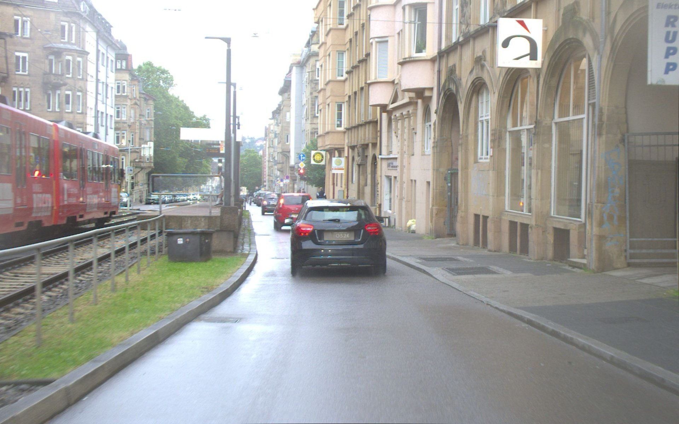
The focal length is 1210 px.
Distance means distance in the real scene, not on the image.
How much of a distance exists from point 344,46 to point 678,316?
63339 mm

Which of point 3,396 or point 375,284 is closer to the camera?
point 3,396

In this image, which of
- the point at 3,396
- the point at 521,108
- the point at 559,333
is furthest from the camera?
the point at 521,108

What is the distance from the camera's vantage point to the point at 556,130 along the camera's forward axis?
24.7 m

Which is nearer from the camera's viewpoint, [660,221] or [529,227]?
[660,221]

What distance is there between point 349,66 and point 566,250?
53178 millimetres

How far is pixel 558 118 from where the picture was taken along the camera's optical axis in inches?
974

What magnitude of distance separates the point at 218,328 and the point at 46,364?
11.6 feet

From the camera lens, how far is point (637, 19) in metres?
19.2

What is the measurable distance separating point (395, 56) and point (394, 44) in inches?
20.0

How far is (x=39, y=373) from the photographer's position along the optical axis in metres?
9.43

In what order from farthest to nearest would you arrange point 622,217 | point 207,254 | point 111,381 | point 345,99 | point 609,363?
point 345,99 > point 207,254 > point 622,217 > point 609,363 > point 111,381

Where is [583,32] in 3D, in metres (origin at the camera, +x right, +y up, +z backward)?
(4.54, 3.21, -22.34)

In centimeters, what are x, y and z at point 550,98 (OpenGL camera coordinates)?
(435, 222, -2478)

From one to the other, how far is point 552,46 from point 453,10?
13.5 meters

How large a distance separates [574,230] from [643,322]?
32.3 feet

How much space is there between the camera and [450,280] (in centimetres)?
2109

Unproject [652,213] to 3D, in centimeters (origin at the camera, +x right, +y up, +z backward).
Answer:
(536, -9, -2060)

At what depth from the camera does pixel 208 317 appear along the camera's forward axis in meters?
14.6

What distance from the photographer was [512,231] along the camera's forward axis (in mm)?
29030

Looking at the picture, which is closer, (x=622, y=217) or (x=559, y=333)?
(x=559, y=333)

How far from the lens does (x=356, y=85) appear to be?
3000 inches

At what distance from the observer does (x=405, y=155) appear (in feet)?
162
